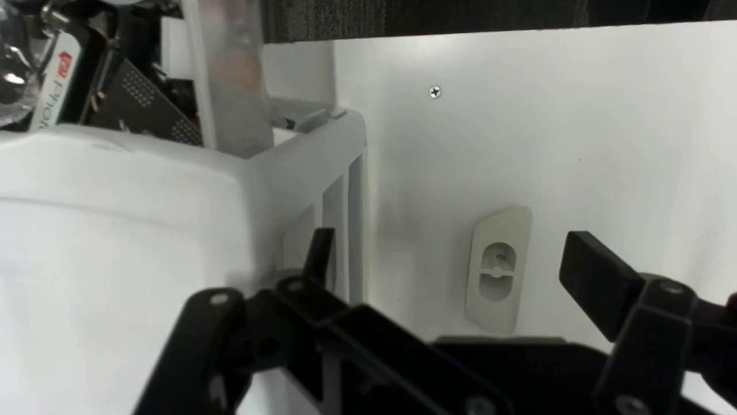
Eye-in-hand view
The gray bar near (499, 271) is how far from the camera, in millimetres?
The camera is 293 millimetres from the gray bar near (499, 271).
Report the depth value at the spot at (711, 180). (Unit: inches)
Depth: 9.9 inches.
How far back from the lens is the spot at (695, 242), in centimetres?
Roughly 26.5 centimetres from the viewpoint.
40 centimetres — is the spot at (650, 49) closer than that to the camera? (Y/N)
Y
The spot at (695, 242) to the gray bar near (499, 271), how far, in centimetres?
11.9 centimetres or so.
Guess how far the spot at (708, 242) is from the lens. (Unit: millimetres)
Depth: 263 millimetres.
